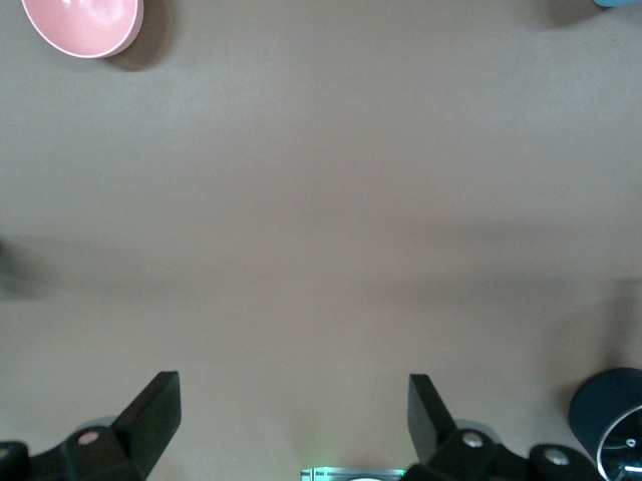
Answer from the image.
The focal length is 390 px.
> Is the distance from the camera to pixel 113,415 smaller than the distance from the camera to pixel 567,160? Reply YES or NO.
NO
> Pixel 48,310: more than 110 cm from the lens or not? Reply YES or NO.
NO
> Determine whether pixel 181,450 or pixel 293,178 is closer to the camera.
pixel 293,178
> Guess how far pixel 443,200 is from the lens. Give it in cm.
54.0 cm
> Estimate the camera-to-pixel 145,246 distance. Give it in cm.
57.3 cm
